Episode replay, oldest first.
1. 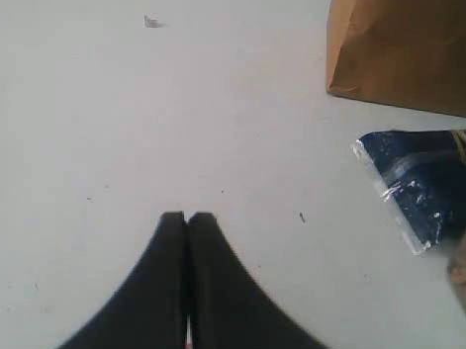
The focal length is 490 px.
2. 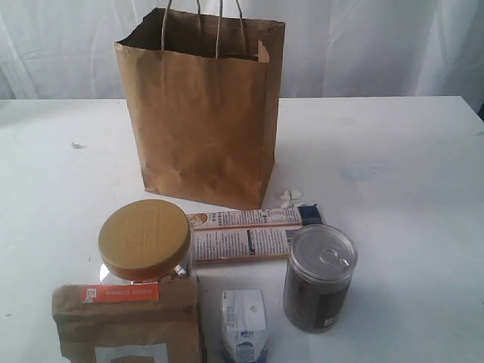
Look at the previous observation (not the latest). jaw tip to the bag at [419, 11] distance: 30 cm.
